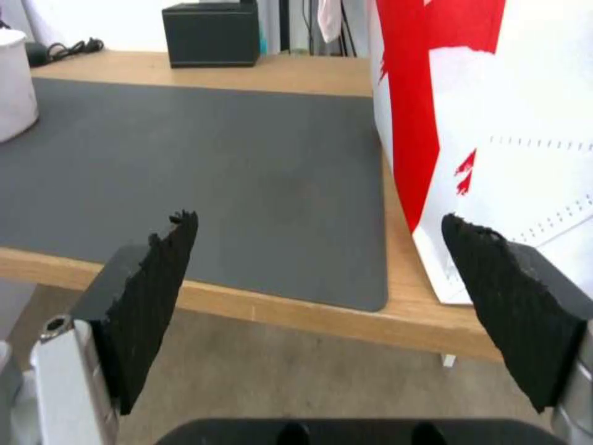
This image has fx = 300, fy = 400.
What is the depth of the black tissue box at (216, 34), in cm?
70.0
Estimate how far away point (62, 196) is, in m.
0.344
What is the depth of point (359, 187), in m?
0.359
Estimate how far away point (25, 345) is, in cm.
111.6
